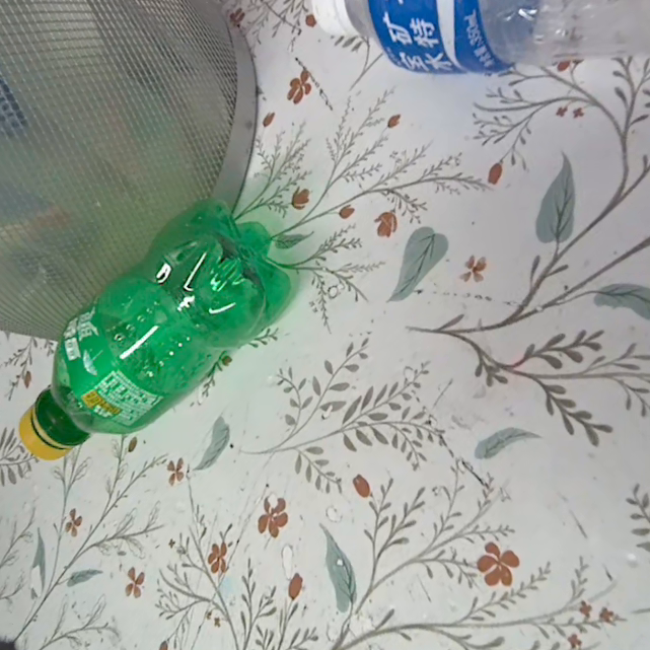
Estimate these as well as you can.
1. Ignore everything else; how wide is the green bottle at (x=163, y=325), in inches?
2.3 in
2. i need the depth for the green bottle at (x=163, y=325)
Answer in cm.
29.4 cm
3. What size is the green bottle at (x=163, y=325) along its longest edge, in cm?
15.3 cm
